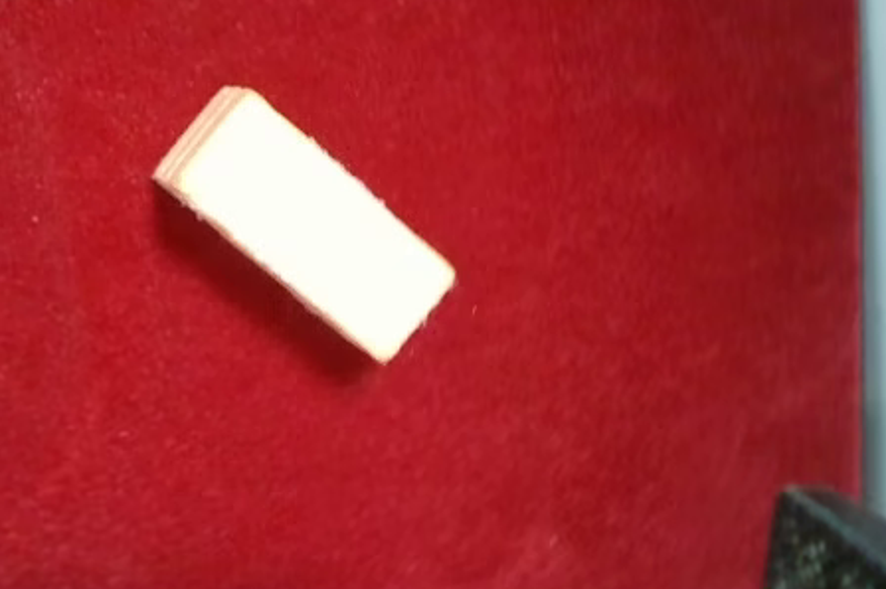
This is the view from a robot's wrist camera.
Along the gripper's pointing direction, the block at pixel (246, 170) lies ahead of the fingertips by 14.2 cm.
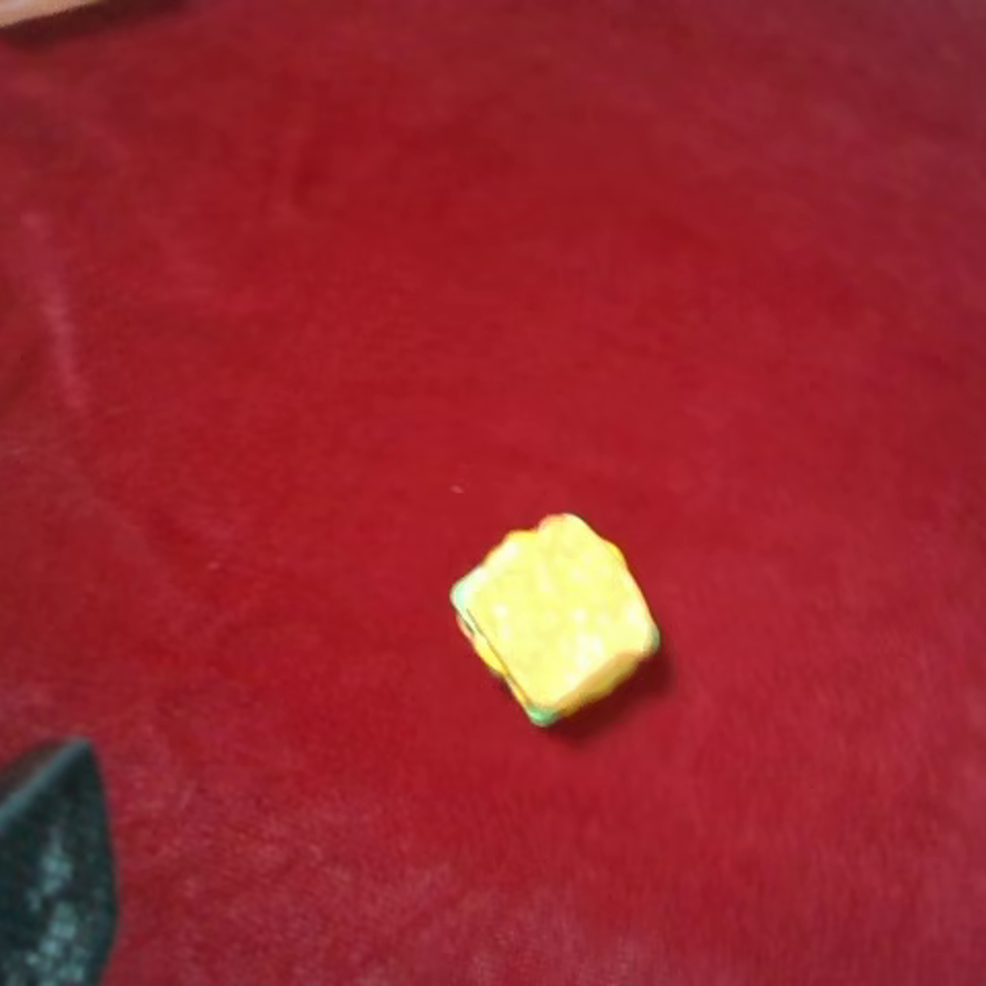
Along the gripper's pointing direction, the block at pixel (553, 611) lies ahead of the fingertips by 25.6 cm.
